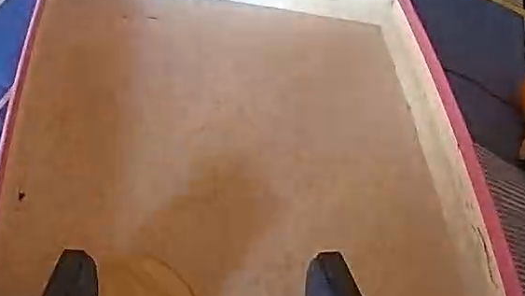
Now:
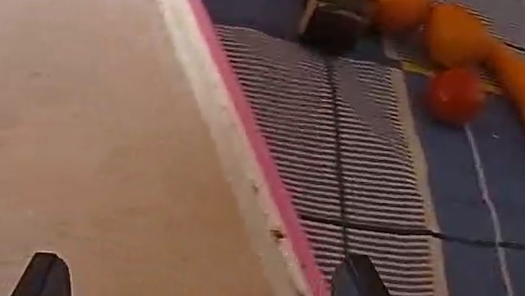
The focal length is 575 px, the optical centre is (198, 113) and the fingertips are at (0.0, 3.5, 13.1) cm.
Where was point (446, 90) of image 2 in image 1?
out of view
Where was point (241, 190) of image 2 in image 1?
out of view
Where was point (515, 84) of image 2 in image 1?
out of view
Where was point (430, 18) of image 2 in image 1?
out of view
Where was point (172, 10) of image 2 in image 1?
[426, 120]
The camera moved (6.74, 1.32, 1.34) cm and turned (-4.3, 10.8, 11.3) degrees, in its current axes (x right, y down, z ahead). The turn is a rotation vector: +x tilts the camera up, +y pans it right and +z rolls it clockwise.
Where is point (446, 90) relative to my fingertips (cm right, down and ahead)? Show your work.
Same point in image 1: out of view, so can't triangulate
Depth ~ 26.9 cm
Right of the camera ~ 12.5 cm
Down from the camera ~ -1.2 cm
Offset = (right, down, depth) - fingertips = (12.5, -1.2, 26.9) - (0.0, 3.5, 13.1) = (12.5, -4.7, 13.8) cm
If I closed now, would that point be between the fingertips? no
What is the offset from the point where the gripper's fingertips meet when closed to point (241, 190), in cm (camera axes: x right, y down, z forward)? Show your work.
Same point in image 1: out of view, so can't triangulate
Depth ~ 21.2 cm
Right of the camera = (x - centre x) * depth / focal length = (241 - 198) * 21.2 / 575 = 1.6 cm
Down from the camera = (y - centre y) * depth / focal length = (190 - 113) * 21.2 / 575 = 2.8 cm
Offset = (right, down, depth) - fingertips = (1.6, 2.8, 21.2) - (0.0, 3.5, 13.1) = (1.6, -0.7, 8.1) cm
If I closed now, would that point be between the fingertips? no
